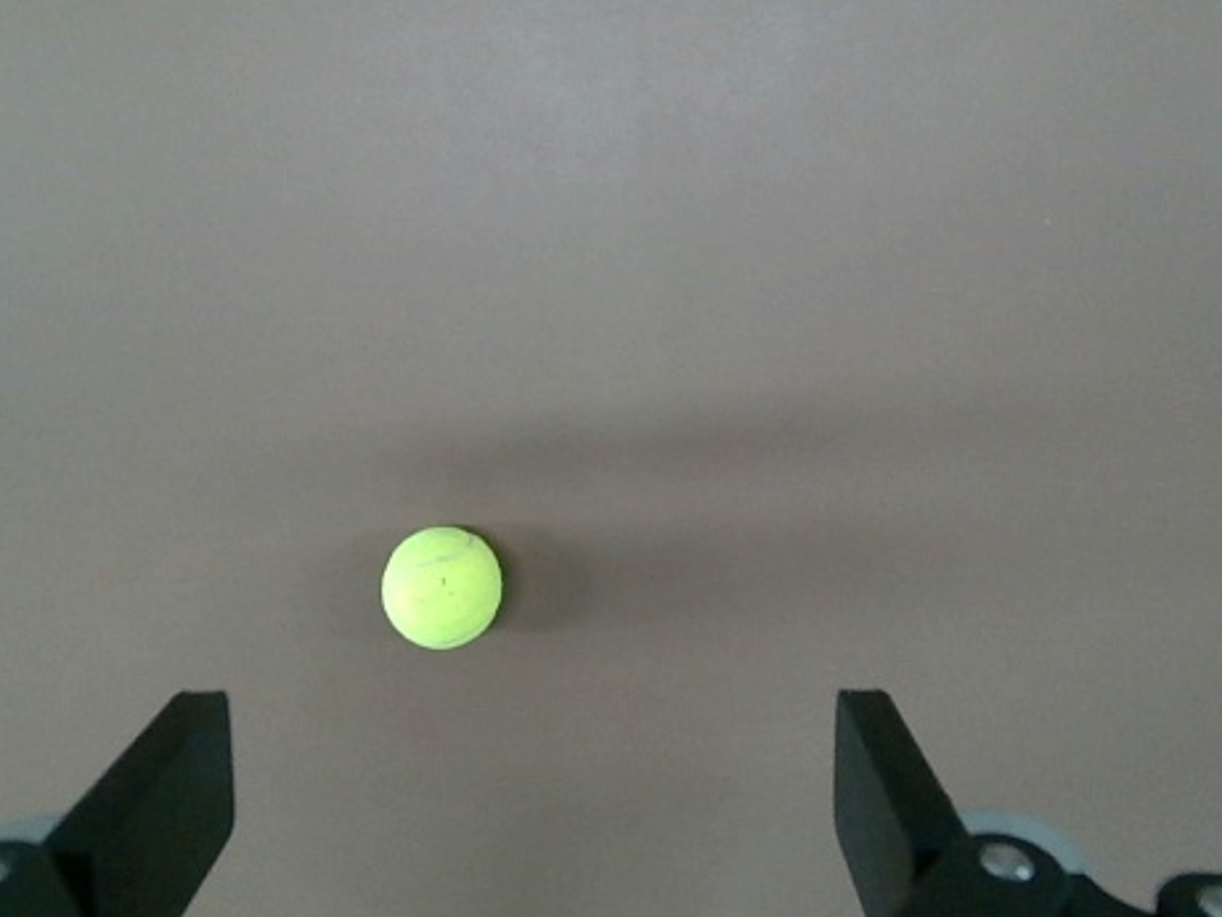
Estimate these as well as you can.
**Question:** Ignore everything else; how wide is the yellow-green tennis ball? [inches]
**Answer:** 2.5in

**Question:** Tell me how far into the scene the yellow-green tennis ball sits, measured from the camera. [inches]
**Answer:** 21.8in

